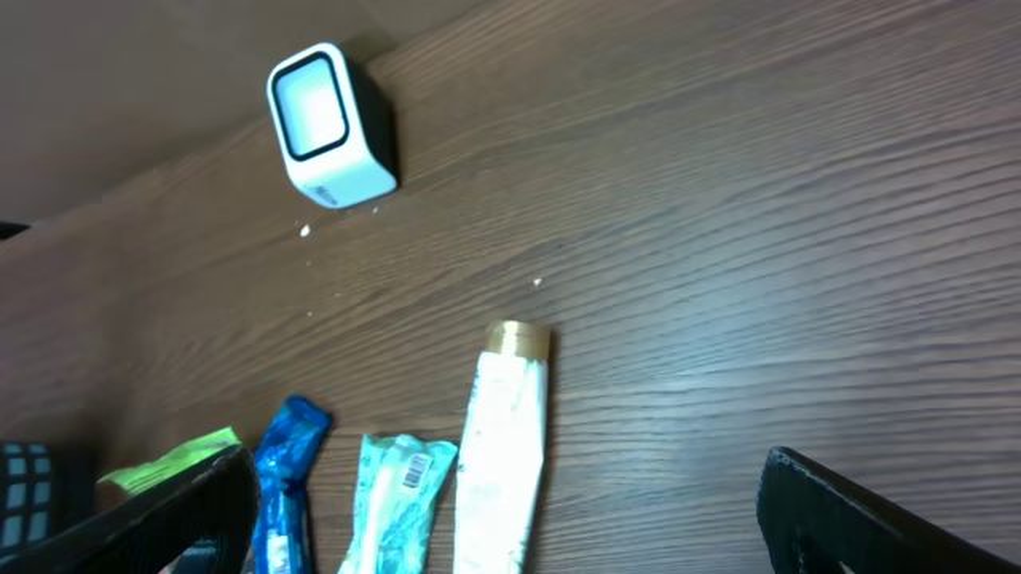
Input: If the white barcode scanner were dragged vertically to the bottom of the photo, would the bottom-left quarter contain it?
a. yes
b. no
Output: a.
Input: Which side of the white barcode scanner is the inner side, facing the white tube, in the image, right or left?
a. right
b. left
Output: a.
